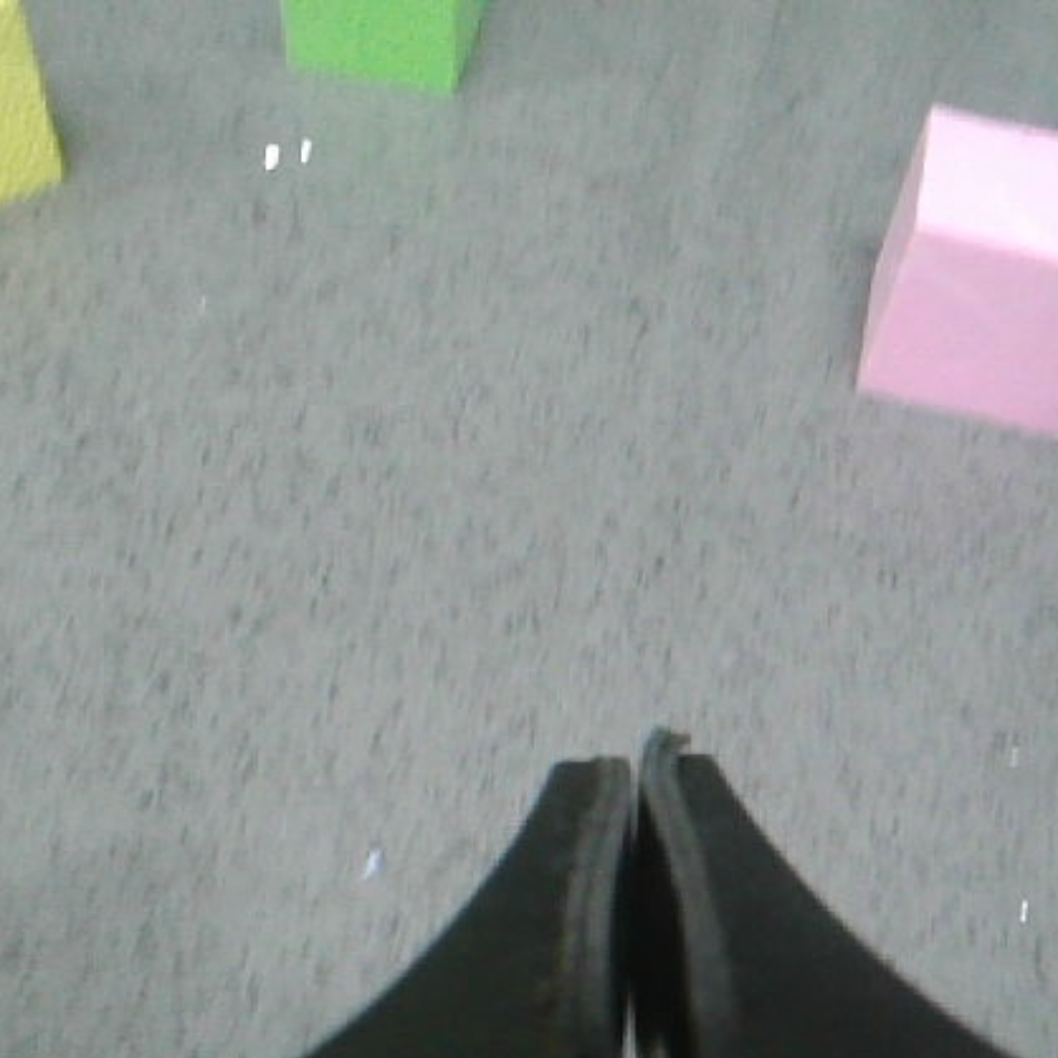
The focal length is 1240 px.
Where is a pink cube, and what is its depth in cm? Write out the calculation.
Pixel: (1011, 277)
Opposite edges: (979, 416), (1043, 130)
Span in the image = √((1043 - 979)² + (416 - 130)²) = 293 px
Real span ≈ 8.4 cm
Depth = focal length · real span / span in the image = 1240 · 8.4 / 293 = 35.5 cm
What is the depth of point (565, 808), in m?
0.108
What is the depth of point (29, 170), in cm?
38.4
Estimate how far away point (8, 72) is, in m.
0.360
